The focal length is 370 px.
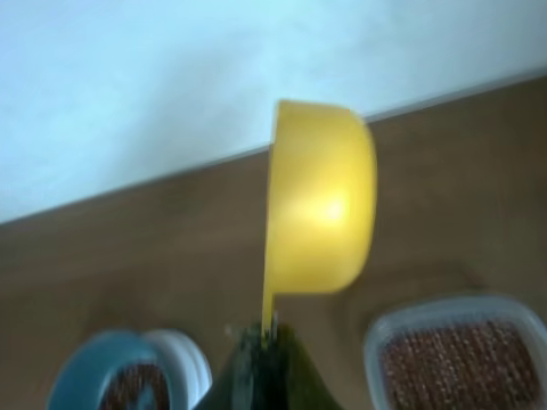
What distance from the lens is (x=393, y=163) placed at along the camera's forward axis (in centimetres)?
50.5

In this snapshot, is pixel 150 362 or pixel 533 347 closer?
pixel 533 347

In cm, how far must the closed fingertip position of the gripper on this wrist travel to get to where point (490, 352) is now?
34.5

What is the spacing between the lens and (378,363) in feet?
1.146

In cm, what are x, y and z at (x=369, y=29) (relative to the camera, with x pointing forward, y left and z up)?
(40.1, -10.5, 19.2)

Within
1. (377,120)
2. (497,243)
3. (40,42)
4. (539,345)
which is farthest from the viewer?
(377,120)

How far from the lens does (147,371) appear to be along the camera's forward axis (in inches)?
17.88

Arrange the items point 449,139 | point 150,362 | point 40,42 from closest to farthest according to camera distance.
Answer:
point 40,42 → point 150,362 → point 449,139

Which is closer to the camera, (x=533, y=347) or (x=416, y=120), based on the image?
(x=533, y=347)

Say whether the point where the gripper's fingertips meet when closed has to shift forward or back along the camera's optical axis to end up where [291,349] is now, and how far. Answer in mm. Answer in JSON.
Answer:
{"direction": "back", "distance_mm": 19}

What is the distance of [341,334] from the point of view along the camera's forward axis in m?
0.440

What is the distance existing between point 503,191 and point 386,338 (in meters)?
0.238

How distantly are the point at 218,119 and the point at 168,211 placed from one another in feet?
0.600

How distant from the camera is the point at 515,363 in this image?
34.1 centimetres

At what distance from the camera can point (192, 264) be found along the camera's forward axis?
1.793 ft

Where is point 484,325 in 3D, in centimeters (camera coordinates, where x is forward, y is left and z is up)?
(35.7, -20.5, -11.7)

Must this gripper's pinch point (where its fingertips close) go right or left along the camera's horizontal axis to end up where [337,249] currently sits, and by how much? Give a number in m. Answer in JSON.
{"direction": "right", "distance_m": 0.018}

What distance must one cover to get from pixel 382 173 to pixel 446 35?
18.0cm

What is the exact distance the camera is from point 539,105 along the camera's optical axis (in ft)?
1.547

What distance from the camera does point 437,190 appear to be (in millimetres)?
471

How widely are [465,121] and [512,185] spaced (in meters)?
0.107

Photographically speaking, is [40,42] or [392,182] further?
[392,182]

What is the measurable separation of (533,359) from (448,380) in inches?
3.07

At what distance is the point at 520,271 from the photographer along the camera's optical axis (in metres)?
0.404

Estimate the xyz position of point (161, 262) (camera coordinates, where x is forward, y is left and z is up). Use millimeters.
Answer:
(565, 172, -88)

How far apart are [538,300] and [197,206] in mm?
457

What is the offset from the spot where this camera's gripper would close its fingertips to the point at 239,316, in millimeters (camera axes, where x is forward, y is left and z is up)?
(396, 44, -113)
